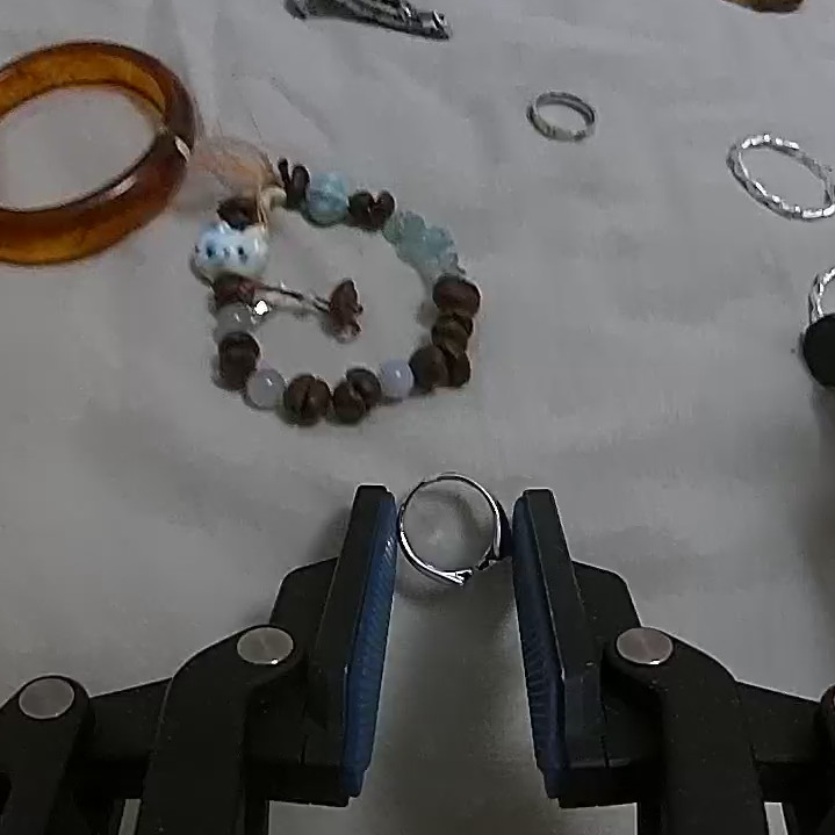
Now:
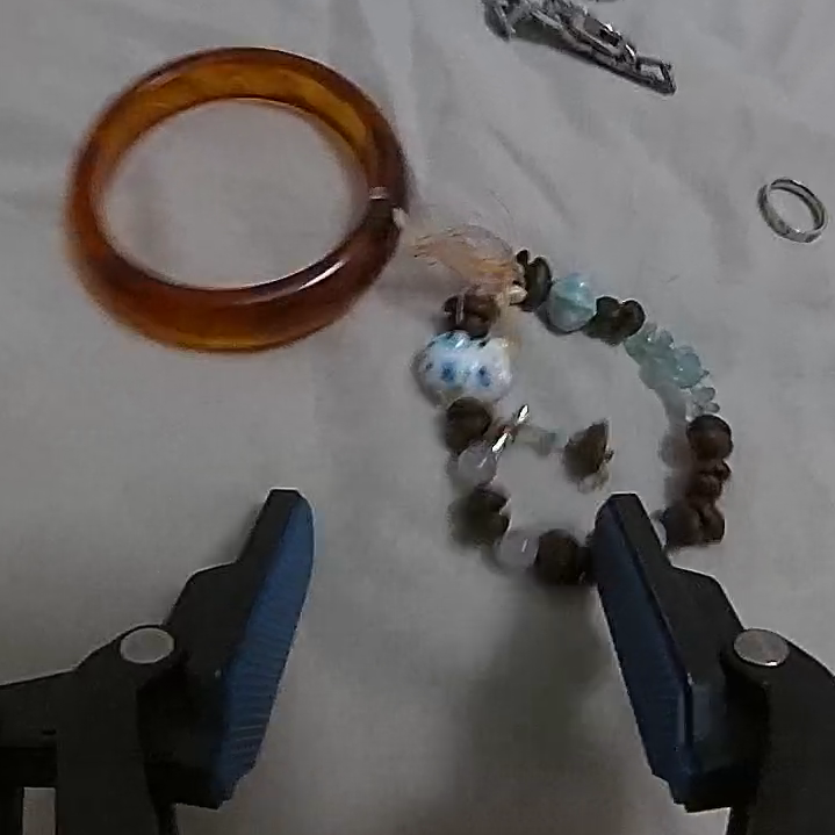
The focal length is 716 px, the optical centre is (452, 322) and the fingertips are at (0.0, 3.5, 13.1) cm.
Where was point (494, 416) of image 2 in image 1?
[250, 284]
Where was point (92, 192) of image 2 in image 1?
out of view
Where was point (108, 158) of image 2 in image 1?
out of view
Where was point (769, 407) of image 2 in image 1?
[524, 271]
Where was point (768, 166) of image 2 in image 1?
[539, 85]
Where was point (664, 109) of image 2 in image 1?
[437, 51]
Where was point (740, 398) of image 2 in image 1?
[493, 266]
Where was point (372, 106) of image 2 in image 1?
[168, 71]
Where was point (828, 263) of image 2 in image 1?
[600, 156]
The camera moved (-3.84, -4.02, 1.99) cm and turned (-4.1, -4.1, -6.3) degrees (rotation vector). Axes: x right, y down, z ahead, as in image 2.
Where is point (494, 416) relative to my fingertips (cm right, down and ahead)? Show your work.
Match in image 1: (250, 284)
Lens distortion: small
With the camera's turn undone = (250, 284) rotated by (4.1, 4.1, 6.3) degrees = (311, 215)
Parallax in y = 215 - 416 = -201 px
Pixels from centre = 215 - 322 = -107 px
Depth = (focal length × move down - pixels from centre × move ahead) / parallax = (716 × (-4.02) - (-107) × 1.99) / (-201) = (-2878.32 - (-212.93)) / (-201) = -2665.39 / (-201) = 13.3 cm
Right of the camera = (x - centre x) × depth / focal length = (494 - 452) × 13.3 / 716 = 0.8 cm
Down from the camera = (y - centre y) × depth / focal length = (416 - 322) × 13.3 / 716 = 1.7 cm
From the fingertips = (right, down, depth) - fingertips = (0.8, 1.7, 13.3) - (0.0, 3.5, 13.1) = (0.8, -1.8, 0.2) cm
Between the fingers? maybe
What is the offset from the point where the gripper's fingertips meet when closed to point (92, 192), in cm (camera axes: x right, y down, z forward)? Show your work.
Match in image 1: out of view, so can't triangulate
Estimated depth ≈ 13.7 cm
Right of the camera ≈ -7.7 cm
Down from the camera ≈ -2.8 cm
From the fingertips = (right, down, depth) - fingertips = (-7.7, -2.8, 13.7) - (0.0, 3.5, 13.1) = (-7.7, -6.3, 0.6) cm
Between the fingers? no
